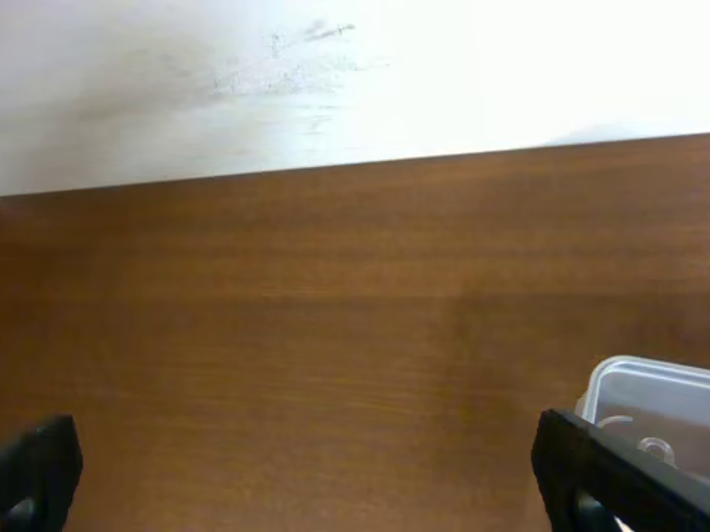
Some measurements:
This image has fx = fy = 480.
| sideways offset of the container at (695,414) from fingertips | Right: 10.4 inches. |
| tool tip to the container along axis | 7.0 inches. |
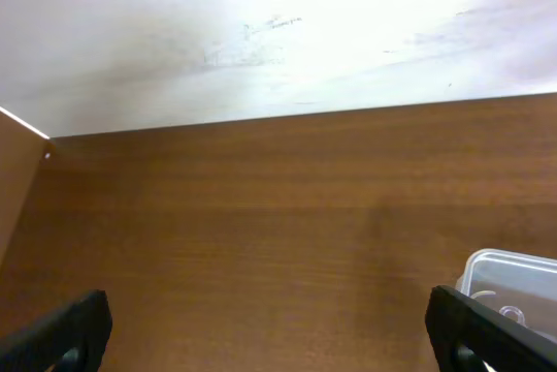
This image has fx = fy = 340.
| sideways offset of the container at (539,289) from fingertips | Right: 10.6 inches. |
| tool tip to the container along axis | 7.2 inches. |
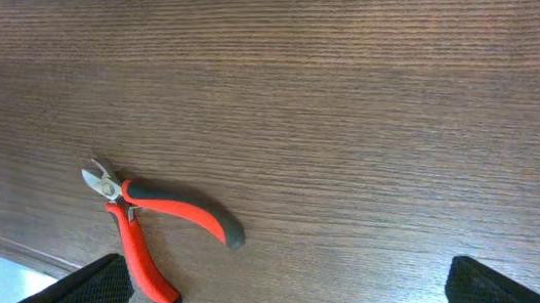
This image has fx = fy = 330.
| sideways offset of the pliers from fingertips | Left: 3.8 inches. |
| tool tip to the pliers along axis | 4.0 inches. |
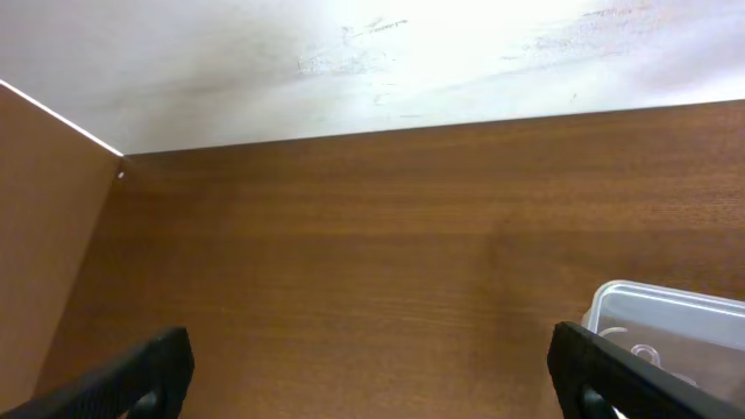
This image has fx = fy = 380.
| sideways offset of the container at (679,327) from fingertips | Right: 10.7 inches. |
| tool tip to the container along axis | 7.1 inches. |
